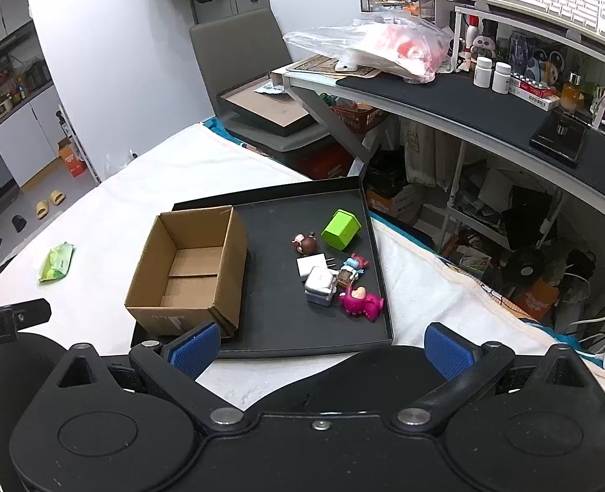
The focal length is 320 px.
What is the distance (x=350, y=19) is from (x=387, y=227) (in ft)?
2.426

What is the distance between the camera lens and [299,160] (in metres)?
0.863

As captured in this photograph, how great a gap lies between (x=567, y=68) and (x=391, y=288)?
0.605 metres

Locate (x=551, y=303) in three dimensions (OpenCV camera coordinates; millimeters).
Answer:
(653, 152, 639)

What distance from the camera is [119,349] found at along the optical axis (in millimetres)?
452

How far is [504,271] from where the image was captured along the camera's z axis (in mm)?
689

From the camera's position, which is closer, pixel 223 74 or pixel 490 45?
pixel 490 45

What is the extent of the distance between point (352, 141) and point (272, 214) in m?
0.376

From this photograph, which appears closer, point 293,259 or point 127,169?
point 293,259

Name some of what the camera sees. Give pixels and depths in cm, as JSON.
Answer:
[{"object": "pink figurine", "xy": [361, 301], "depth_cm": 42.8}, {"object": "black tray", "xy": [270, 345], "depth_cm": 43.3}, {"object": "green tissue pack", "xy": [56, 261], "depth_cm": 58.0}, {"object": "brown figurine", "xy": [305, 243], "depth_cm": 51.2}, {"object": "blue figurine", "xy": [354, 265], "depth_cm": 47.6}, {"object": "green block", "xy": [340, 229], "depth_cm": 49.6}]

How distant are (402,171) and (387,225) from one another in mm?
429

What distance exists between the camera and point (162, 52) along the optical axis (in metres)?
1.409

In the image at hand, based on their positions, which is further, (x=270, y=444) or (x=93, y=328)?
(x=93, y=328)

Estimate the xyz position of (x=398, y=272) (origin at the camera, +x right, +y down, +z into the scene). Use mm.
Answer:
(147, 40, 472)

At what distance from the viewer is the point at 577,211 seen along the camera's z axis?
0.602 m

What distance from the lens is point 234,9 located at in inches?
45.12

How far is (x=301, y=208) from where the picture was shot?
60.1 centimetres

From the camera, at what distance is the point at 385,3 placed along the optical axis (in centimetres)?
53.3
